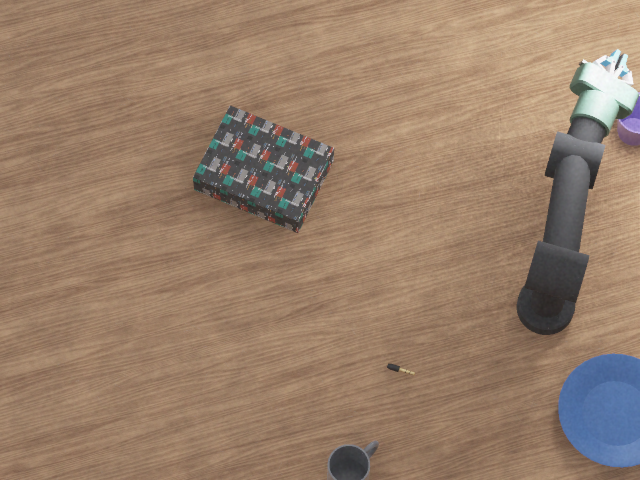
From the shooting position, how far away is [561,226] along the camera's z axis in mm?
3464

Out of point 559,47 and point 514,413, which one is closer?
point 514,413

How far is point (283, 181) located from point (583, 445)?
28.43 inches

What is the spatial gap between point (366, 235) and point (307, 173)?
0.518 feet

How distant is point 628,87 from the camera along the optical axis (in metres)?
3.703

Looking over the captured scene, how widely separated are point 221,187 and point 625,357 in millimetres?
792

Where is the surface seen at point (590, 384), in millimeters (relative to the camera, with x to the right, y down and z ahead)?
(483, 258, 3807)

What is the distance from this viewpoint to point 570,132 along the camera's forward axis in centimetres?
366.0

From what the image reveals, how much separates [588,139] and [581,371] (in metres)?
0.437

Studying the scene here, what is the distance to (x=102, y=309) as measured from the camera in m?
3.861

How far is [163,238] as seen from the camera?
3915 millimetres

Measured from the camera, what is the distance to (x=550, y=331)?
382.9 centimetres

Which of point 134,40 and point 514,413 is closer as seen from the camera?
point 514,413

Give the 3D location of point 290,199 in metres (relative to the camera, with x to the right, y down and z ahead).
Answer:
(-0.054, -0.074, 3.883)

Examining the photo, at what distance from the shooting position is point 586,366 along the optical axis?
3806 mm

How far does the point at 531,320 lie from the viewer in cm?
382.3

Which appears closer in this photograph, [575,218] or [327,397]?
[575,218]
